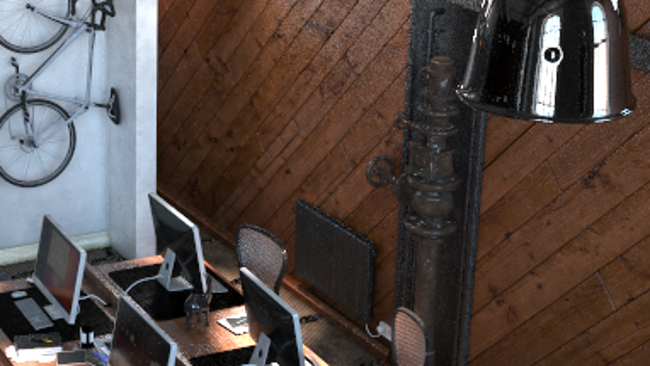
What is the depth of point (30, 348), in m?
9.230
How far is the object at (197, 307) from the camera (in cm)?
959.0
